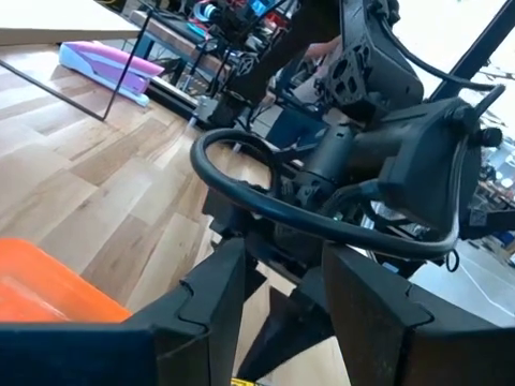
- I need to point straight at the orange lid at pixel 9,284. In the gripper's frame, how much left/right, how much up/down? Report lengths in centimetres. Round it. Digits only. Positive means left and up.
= (+18, -8)
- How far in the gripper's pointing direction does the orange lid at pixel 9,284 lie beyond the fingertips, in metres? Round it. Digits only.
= 0.10
